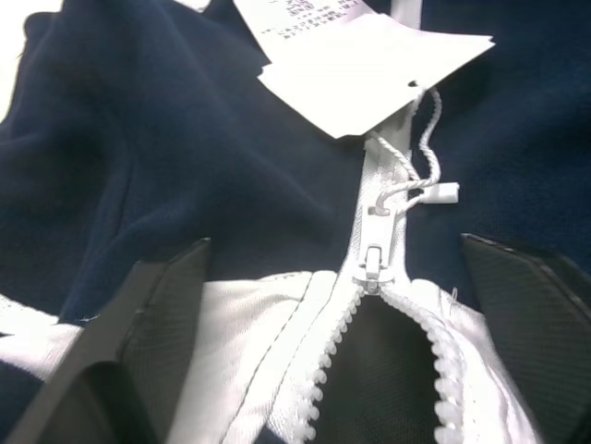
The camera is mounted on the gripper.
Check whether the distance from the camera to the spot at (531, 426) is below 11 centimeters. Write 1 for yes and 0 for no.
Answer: 1
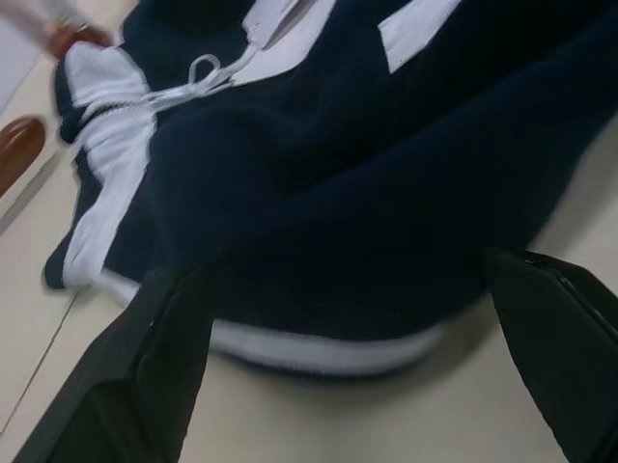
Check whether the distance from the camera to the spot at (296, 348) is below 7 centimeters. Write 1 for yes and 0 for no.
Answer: 0
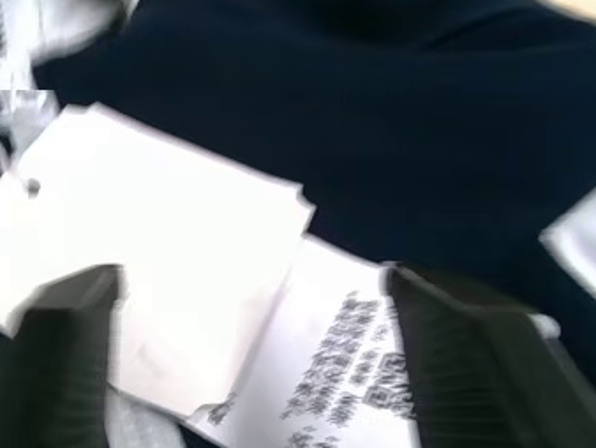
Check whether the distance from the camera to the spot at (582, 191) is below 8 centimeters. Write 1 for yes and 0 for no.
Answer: 0
